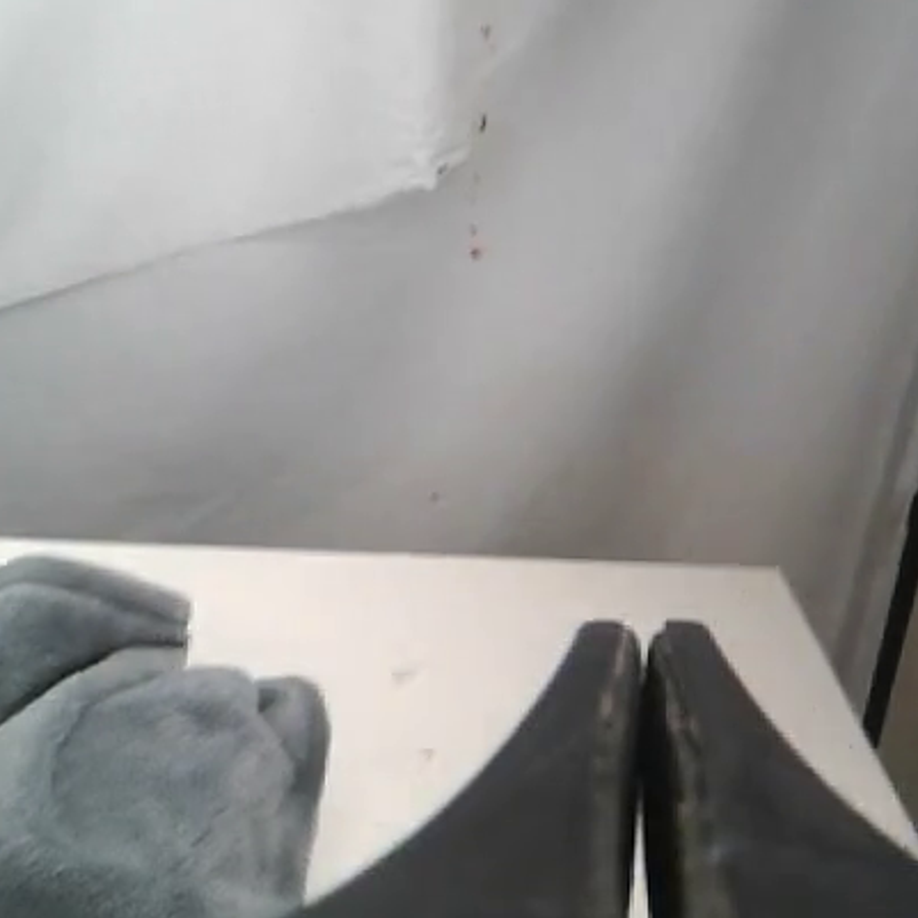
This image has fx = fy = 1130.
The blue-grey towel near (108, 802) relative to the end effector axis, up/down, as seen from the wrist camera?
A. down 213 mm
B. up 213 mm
A
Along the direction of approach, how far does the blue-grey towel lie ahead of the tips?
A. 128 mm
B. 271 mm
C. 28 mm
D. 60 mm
B
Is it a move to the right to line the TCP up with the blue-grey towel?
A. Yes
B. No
B
